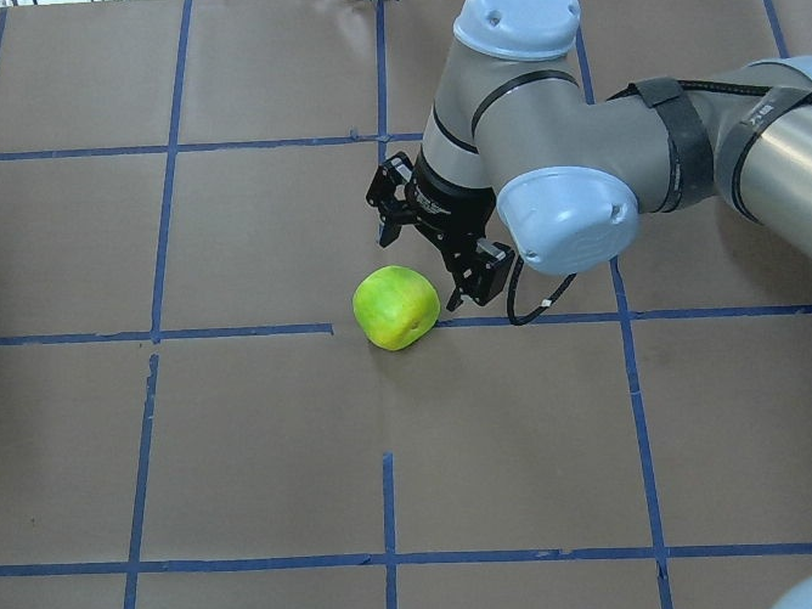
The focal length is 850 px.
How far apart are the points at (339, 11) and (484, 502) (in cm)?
63.5
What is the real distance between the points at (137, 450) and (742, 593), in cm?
57.9
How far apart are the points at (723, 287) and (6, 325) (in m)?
0.754
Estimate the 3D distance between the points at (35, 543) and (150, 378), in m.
0.191
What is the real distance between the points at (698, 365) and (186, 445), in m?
0.516
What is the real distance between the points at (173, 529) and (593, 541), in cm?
39.3
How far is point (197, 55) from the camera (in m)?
1.048
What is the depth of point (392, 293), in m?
0.815
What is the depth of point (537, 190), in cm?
50.4
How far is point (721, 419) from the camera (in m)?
0.826
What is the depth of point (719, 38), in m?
1.015
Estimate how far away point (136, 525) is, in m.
0.811
